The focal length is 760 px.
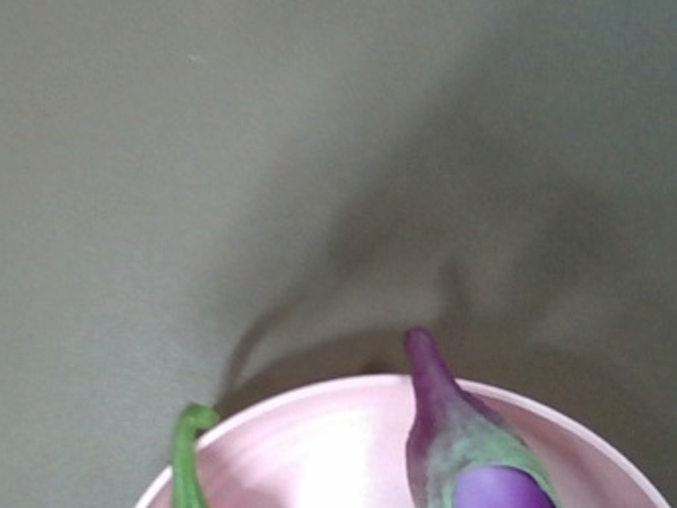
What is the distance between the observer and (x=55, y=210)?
250 mm

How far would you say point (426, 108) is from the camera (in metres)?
0.241

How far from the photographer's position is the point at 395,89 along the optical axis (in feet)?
0.791

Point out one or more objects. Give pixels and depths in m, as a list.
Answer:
- pale pink plate (338, 469): 0.249 m

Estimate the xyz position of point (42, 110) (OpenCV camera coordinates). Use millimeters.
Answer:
(-97, -46, 247)

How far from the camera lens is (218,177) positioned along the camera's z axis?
0.246 m

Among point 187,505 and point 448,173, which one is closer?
point 187,505

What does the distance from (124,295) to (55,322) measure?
2.6 cm

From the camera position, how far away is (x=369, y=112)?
242 millimetres

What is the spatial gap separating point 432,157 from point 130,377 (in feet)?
0.406

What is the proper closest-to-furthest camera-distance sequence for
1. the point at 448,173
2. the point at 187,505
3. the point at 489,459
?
1. the point at 489,459
2. the point at 187,505
3. the point at 448,173

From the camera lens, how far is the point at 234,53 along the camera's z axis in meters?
0.242

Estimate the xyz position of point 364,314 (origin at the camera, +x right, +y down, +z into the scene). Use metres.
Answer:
(0.008, 0.020, 0.249)

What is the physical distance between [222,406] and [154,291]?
0.045 metres

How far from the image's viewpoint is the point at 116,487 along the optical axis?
0.259 meters

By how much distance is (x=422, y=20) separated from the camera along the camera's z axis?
0.239 meters

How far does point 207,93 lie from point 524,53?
99mm

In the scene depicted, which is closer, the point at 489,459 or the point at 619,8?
the point at 489,459
